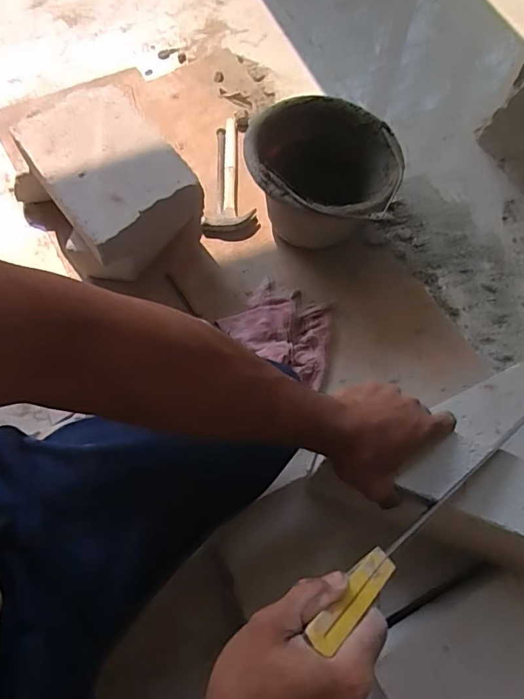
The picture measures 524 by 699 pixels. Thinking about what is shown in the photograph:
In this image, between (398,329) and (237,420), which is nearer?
(237,420)

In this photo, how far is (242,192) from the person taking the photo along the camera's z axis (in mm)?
929

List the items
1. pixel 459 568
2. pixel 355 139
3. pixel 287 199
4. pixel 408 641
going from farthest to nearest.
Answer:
pixel 355 139 > pixel 287 199 > pixel 459 568 > pixel 408 641

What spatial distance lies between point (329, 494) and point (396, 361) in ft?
0.918

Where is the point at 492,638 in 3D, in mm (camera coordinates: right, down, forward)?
(251, 314, 519)

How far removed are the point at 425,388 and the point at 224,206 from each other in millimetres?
490

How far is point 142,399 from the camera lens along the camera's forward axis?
1.046ft

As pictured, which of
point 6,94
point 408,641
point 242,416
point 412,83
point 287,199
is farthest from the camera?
point 412,83

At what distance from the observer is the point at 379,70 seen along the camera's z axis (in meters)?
1.225

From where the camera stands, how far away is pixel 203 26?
113.7 cm

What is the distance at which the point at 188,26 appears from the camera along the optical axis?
3.753 feet

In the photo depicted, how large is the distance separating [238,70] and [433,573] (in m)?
1.035

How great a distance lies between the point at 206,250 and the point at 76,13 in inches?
28.73

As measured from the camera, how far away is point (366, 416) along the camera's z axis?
44.1 cm

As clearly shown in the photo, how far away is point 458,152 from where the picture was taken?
3.254 feet

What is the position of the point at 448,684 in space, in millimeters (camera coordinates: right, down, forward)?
(195, 350, 500)

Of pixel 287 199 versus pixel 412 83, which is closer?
pixel 287 199

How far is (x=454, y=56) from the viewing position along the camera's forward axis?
1227mm

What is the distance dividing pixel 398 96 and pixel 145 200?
0.892m

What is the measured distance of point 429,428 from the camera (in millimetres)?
456

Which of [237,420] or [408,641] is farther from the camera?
[408,641]

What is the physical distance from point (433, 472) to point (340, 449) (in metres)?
0.122

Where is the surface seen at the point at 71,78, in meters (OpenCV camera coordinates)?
(-0.418, -0.596, 1.081)
